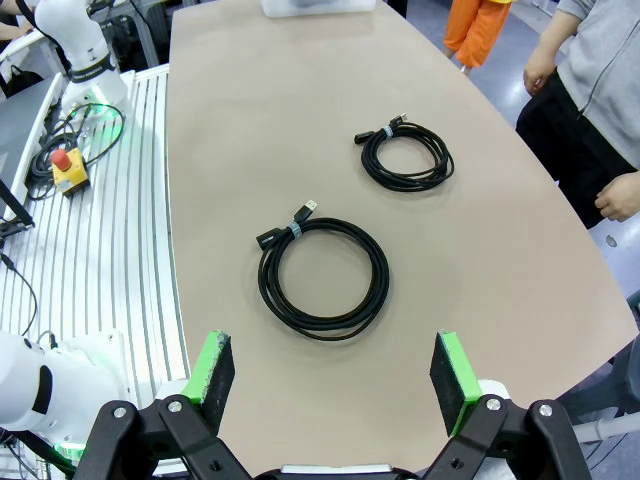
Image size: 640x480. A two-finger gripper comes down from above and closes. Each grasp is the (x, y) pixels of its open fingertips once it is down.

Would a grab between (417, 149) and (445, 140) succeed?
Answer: Yes

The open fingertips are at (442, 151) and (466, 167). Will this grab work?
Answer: No

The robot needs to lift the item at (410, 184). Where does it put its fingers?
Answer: [[429, 163], [455, 179]]

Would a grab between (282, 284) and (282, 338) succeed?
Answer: No

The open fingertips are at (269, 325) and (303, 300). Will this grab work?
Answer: Yes

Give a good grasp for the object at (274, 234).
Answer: [[252, 271], [288, 272]]

